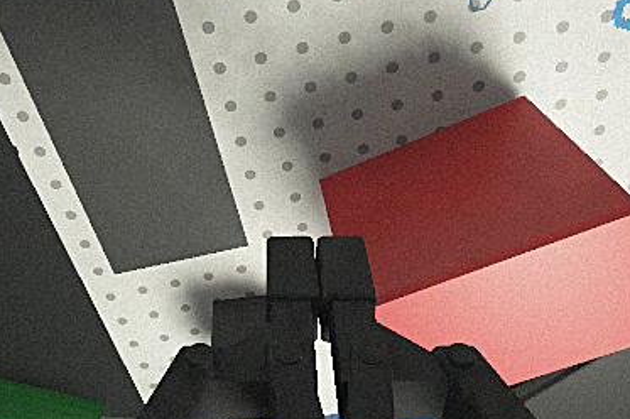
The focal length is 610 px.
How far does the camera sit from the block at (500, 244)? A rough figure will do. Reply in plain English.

Along the camera's viewing axis, the block at (500, 244) is 0.14 m out.

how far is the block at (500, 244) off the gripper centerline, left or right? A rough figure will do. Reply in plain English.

The lateral move that lines the hand up with the block at (500, 244) is 0.04 m right.

